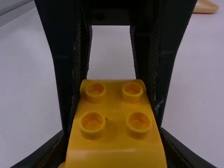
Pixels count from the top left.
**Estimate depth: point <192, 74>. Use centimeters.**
That's 17.3 cm.

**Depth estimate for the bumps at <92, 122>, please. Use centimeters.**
About 5.6 cm.

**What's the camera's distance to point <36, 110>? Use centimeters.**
Point <36, 110> sits about 12.6 cm away.

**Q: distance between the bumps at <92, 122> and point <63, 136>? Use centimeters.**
Roughly 2.6 cm.

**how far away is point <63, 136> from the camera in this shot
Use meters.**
Roughly 0.072 m.

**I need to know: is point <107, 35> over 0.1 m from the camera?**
yes

